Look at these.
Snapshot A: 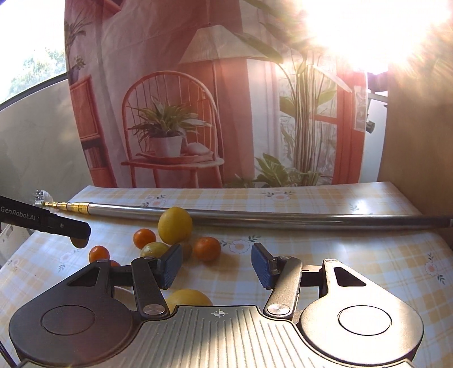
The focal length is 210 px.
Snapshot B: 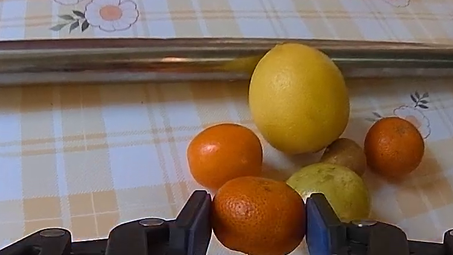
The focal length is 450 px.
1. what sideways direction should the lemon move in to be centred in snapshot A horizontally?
right
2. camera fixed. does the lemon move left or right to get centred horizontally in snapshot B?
left
